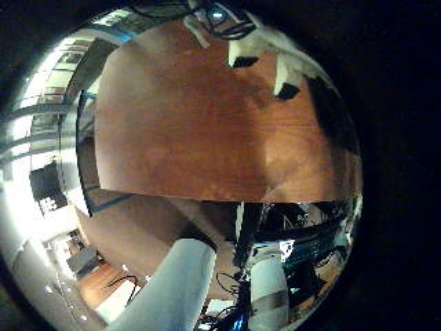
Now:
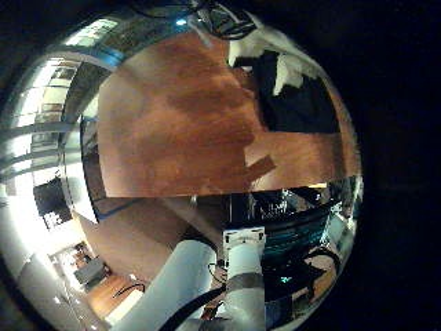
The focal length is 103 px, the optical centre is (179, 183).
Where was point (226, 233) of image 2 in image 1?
[255, 247]
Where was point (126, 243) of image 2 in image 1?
[120, 234]
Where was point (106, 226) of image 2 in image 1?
[101, 216]
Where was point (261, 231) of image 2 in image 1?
[290, 244]
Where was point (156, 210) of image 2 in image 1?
[155, 203]
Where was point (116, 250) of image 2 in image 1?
[110, 240]
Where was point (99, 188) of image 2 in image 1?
[96, 175]
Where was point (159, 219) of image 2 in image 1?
[157, 214]
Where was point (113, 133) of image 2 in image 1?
[116, 103]
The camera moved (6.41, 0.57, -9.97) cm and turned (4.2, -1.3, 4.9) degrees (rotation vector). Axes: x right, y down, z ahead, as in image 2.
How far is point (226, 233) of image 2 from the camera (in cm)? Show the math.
Same point in image 1: (255, 247)
Lens distortion: too large to triangulate
Depth by eye ≈ 27.6 cm
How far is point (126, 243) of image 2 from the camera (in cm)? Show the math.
Same point in image 1: (120, 234)
Lens distortion: too large to triangulate
Depth by eye ≈ 184.7 cm
